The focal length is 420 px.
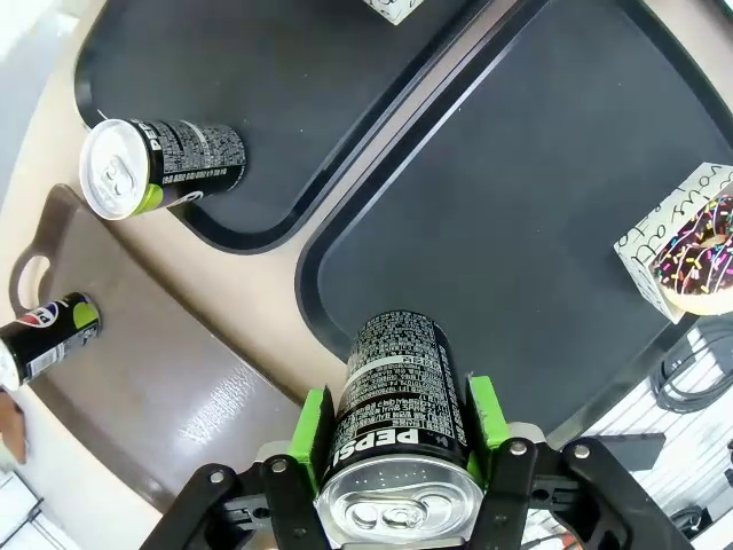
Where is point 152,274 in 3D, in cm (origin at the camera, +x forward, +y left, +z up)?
(31.9, 18.0, 0.6)

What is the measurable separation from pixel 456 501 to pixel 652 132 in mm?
268

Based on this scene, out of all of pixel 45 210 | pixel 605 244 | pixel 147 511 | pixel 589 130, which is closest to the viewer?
pixel 589 130

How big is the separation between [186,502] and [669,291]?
0.260 meters

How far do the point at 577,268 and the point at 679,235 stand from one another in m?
0.078

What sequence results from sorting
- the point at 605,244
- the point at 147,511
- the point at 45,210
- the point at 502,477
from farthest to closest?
1. the point at 147,511
2. the point at 45,210
3. the point at 605,244
4. the point at 502,477

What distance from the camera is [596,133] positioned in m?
0.234

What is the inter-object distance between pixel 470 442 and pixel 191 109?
284mm

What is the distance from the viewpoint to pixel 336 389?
0.328 m

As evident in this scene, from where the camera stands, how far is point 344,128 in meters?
0.261

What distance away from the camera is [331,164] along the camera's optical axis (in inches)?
10.65

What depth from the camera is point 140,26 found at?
0.255 m

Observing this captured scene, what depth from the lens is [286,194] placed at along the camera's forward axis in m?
0.282

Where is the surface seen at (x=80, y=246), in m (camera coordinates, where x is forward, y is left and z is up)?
(0.325, 0.268, 0.032)

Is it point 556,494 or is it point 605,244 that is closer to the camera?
point 556,494

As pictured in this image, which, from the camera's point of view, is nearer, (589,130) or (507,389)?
(589,130)

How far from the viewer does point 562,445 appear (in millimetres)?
302

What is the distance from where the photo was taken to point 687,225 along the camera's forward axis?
0.665 feet

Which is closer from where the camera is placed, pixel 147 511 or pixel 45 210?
pixel 45 210

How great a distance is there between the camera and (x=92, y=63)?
0.269 metres

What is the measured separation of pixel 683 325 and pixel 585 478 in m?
0.264

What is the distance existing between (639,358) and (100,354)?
0.498 meters

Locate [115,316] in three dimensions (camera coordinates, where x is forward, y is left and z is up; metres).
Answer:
(0.341, 0.236, -0.034)
